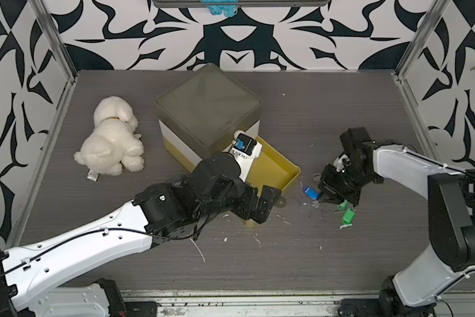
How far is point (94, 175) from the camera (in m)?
0.95
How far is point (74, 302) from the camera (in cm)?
56.4
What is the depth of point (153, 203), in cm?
52.4
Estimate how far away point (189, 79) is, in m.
0.92
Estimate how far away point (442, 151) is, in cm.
107.8
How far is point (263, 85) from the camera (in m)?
1.25
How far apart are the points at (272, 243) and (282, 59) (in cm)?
63.2
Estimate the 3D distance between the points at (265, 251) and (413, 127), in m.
0.62
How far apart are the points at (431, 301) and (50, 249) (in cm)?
64.6
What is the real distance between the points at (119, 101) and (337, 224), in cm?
68.2
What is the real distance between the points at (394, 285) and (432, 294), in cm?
8.0
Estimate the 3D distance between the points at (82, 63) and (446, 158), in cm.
123.6
